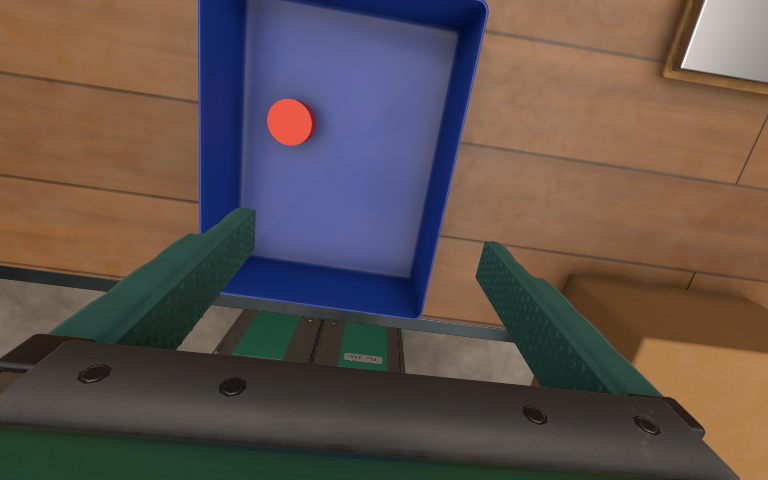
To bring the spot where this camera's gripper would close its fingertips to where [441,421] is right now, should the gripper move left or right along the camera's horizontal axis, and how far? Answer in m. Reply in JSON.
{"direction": "right", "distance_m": 0.018}

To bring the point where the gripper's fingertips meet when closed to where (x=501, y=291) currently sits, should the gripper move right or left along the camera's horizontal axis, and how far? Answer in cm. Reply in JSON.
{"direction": "right", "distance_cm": 6.5}

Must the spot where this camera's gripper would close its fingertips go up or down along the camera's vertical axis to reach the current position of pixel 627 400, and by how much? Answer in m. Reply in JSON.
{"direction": "down", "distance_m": 0.033}

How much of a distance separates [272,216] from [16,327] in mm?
1738

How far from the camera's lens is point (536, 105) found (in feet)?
1.627

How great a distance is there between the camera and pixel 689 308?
510 mm

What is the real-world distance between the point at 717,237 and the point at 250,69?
72.4 cm

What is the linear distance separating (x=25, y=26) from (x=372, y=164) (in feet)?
1.547

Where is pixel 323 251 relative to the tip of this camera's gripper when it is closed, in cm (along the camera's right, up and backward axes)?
(-8.5, -1.5, -35.2)

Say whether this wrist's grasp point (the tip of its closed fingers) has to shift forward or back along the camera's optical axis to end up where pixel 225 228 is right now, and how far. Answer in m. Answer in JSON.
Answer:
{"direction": "back", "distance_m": 0.043}

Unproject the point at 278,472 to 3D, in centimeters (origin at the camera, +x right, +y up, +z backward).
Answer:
(-1.5, -3.4, -5.3)

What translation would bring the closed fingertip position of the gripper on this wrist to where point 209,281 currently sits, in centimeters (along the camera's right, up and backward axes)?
(-6.1, -1.4, 6.4)

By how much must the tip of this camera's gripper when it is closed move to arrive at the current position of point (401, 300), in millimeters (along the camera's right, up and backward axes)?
(32, -81, -299)

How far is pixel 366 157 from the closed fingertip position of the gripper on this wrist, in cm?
32.9

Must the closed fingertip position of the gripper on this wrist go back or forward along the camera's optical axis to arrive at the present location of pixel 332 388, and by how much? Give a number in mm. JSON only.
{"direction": "back", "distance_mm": 137}

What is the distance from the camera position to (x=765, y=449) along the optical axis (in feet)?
1.516

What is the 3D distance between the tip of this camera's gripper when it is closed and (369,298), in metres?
0.300

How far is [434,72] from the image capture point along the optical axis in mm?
478

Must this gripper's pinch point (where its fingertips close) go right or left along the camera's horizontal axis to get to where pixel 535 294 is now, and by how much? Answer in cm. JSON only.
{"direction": "right", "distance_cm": 7.1}

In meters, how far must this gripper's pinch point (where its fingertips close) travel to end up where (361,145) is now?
0.330
